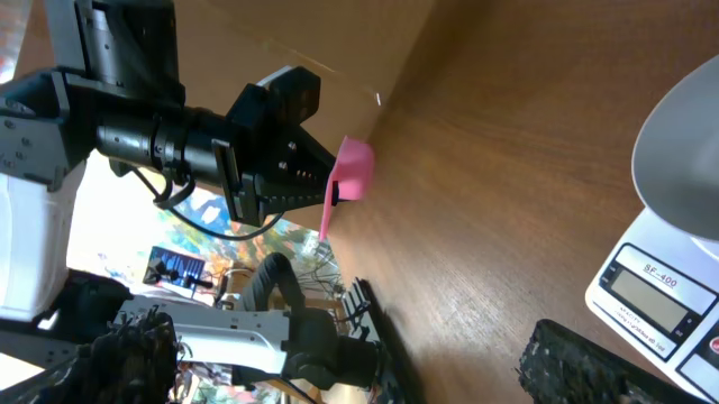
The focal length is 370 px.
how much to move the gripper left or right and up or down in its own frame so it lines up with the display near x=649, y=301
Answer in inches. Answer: The sideways and vertical offset from the gripper's axis to the display near x=649, y=301 is 8.2 in to the right and 3.9 in down.
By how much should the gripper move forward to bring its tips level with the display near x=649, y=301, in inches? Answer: In the pointing direction, the distance still to close between the jaws and the display near x=649, y=301 is 5.3 in.
